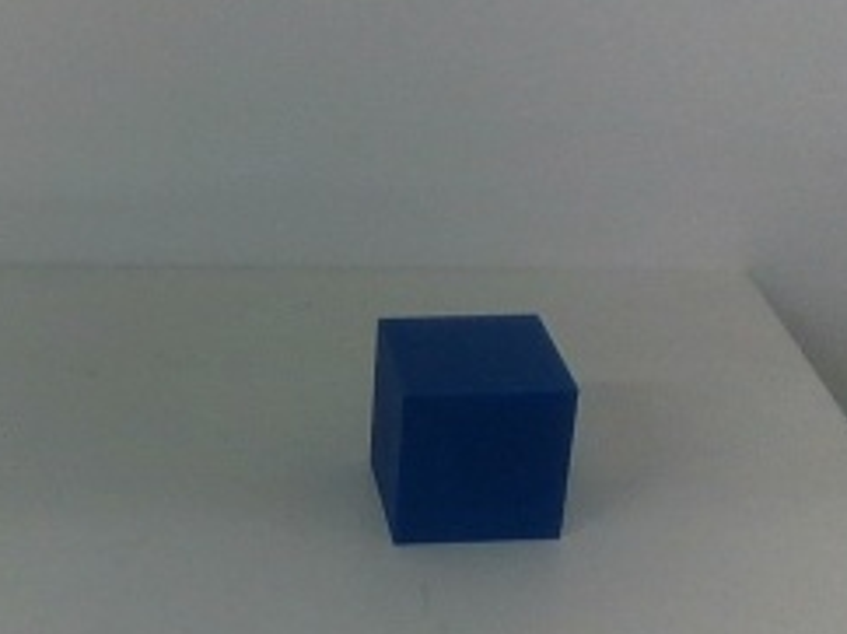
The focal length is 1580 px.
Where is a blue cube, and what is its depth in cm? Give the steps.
Position in the image: (470, 425)
Edges: (474, 317), (474, 541)
Size in pixels = 541 - 317 = 224 px
Actual size ≈ 6.8 cm
Distance = focal length * actual size / size in pixels = 1580 * 6.8 / 224 = 48.0 cm
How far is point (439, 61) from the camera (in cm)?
61.8
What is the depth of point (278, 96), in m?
0.624
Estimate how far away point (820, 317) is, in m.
0.672
